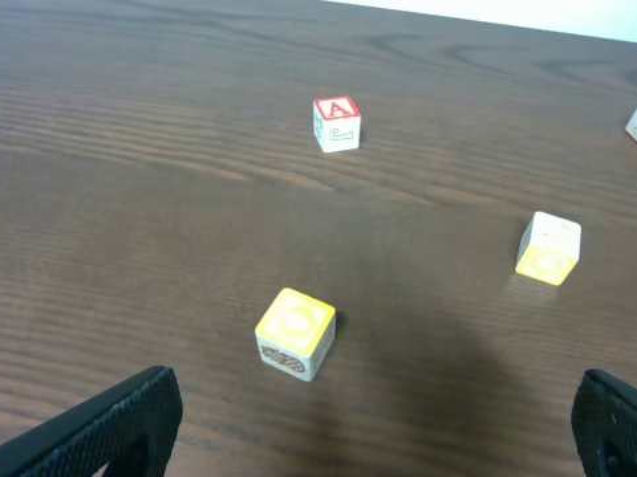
The yellow block at (295,322) is roughly 2.9 cm across.
